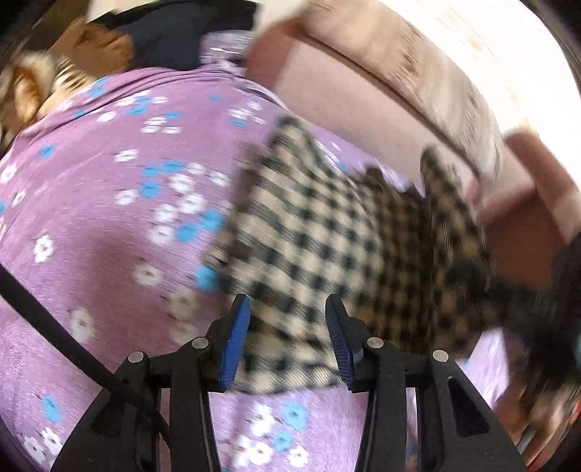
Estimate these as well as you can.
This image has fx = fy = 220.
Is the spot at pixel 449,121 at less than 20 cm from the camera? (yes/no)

No.

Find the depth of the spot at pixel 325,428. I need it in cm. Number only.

14.9

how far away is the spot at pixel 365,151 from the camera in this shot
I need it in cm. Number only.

51.5

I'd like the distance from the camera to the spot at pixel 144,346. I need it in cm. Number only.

12.6

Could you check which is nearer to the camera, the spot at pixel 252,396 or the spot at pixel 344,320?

spot at pixel 344,320

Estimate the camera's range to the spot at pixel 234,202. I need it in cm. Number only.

23.3

